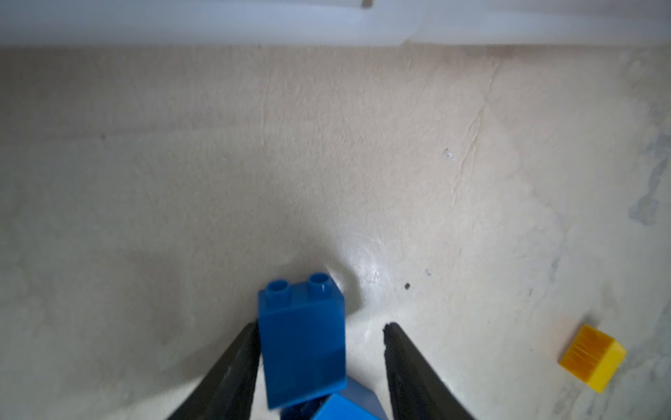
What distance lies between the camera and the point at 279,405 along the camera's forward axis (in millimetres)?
83

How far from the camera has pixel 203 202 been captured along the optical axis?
0.269 feet

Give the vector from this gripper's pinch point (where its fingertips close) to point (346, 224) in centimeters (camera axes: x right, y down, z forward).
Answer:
(1.0, -4.3, 0.3)

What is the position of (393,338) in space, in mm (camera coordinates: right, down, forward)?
(24, 45, 84)

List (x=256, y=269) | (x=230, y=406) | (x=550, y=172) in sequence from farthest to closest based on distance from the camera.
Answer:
(x=550, y=172), (x=256, y=269), (x=230, y=406)

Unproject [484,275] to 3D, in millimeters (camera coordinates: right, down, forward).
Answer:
(82, 35, 121)

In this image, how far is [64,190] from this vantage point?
71 millimetres

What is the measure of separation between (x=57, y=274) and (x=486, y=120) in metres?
0.170

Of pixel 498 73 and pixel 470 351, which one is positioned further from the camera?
pixel 470 351

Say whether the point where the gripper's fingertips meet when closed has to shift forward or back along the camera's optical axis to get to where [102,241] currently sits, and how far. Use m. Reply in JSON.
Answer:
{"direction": "back", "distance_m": 0.018}

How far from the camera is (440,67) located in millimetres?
95

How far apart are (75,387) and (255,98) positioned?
11.3 cm

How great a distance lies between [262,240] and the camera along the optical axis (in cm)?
9.0

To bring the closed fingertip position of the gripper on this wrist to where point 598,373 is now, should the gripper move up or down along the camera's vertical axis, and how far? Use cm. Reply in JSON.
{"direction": "down", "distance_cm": 4.3}

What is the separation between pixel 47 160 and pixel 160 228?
0.113 feet

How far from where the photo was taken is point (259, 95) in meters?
0.080

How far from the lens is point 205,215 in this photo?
0.083 meters

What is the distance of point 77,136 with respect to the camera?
7.0 cm

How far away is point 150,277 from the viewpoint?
8.2 centimetres

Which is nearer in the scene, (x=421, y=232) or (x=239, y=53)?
(x=239, y=53)

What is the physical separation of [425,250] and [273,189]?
7.4 centimetres

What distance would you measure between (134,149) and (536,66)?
165 mm

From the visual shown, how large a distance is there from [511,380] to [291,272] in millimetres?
154

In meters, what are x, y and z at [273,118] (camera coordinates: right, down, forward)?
(-0.018, -0.028, 0.083)

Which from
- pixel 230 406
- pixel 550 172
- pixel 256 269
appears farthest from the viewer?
pixel 550 172

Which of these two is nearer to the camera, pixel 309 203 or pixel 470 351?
pixel 309 203

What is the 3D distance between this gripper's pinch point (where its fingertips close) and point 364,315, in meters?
0.023
